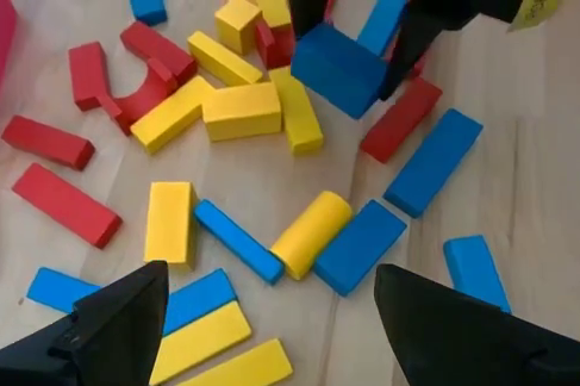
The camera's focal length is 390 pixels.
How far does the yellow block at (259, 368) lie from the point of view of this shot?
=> That's 25.1 cm.
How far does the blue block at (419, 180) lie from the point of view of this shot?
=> That's 28.4 cm.
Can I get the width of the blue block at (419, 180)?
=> About 2.9 cm.
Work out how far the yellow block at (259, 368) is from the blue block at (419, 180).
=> It comes to 17.8 cm.
